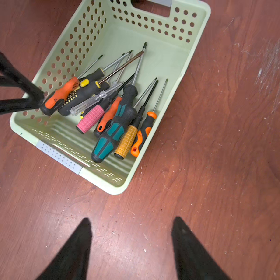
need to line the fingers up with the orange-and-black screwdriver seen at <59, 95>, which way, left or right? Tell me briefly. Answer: Confirmed: left.
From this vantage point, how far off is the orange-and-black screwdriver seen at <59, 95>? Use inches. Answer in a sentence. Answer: I'd estimate 11.2 inches.
